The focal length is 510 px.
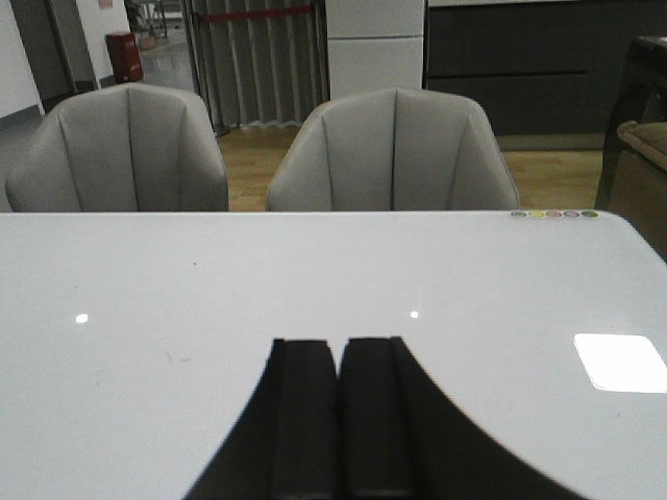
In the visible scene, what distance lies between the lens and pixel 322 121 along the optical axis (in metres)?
1.05

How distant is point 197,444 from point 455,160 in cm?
73.6

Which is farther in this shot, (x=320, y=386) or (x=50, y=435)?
(x=50, y=435)

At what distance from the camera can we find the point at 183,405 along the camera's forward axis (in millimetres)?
522

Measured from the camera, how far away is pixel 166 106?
118.8 centimetres

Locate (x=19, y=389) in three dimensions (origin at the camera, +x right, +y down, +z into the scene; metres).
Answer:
(-0.332, 0.162, 0.554)

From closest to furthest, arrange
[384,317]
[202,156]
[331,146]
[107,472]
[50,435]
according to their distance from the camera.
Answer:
[107,472] → [50,435] → [384,317] → [331,146] → [202,156]

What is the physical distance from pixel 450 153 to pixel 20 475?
2.778 feet

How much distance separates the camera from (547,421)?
19.12 inches

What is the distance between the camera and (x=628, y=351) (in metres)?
0.56

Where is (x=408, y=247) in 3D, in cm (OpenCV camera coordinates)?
(12.0, 1.5, 78.8)

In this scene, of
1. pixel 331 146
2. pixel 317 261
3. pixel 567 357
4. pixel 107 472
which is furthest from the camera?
pixel 331 146

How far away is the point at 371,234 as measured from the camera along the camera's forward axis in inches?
32.55

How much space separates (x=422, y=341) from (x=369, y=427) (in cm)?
51.8

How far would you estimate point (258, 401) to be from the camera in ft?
0.31

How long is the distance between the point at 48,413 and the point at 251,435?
0.53 m

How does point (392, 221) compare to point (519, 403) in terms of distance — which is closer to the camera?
point (519, 403)

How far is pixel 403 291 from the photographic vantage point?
68.3cm

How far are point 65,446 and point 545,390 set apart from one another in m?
0.47

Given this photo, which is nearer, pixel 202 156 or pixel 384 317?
pixel 384 317

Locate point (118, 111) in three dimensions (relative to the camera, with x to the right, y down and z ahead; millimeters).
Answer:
(-501, -298, 1223)

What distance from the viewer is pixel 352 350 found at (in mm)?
114

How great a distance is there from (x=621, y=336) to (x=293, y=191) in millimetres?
628
